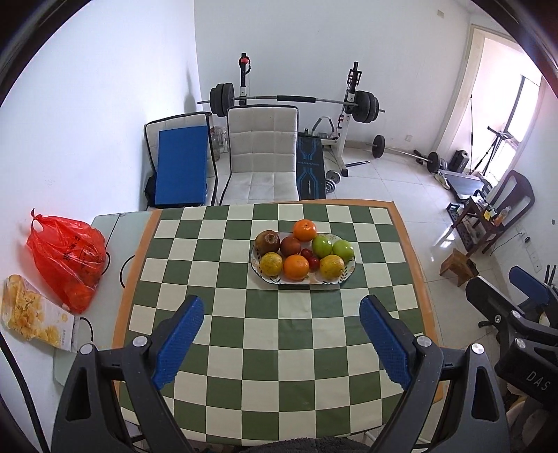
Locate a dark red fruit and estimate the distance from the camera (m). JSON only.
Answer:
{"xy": [290, 245], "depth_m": 0.543}

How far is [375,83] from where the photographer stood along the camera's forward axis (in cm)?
169.5

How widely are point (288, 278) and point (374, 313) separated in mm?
444

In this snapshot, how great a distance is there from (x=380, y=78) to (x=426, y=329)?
93.40 inches

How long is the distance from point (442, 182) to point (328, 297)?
2684 mm

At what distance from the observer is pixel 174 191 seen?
104.5 centimetres

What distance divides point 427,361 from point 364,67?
97.27 inches

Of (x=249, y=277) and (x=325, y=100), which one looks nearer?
(x=249, y=277)

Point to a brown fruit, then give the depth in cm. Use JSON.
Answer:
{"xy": [267, 242], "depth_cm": 53.2}

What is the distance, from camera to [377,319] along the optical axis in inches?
3.60

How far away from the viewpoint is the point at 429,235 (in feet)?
5.316

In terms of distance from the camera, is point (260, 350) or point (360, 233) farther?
point (360, 233)

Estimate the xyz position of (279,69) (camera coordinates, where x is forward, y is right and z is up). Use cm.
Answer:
(159.7, -0.6, 161.6)

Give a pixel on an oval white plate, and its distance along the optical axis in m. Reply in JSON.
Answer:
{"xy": [344, 276], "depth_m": 0.534}

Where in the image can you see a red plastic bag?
(70, 258)

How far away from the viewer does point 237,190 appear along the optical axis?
3.893 feet

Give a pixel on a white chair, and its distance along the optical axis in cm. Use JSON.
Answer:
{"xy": [262, 156], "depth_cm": 122.1}

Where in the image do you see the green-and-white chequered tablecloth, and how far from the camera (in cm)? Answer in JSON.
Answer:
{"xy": [279, 348], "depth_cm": 44.0}

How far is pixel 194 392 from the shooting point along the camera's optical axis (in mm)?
359

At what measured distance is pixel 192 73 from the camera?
145.4cm

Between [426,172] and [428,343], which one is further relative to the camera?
[426,172]

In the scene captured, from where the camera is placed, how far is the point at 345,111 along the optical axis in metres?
1.748

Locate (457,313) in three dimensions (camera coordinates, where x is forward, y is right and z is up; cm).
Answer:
(116.2, 137.6, -59.6)
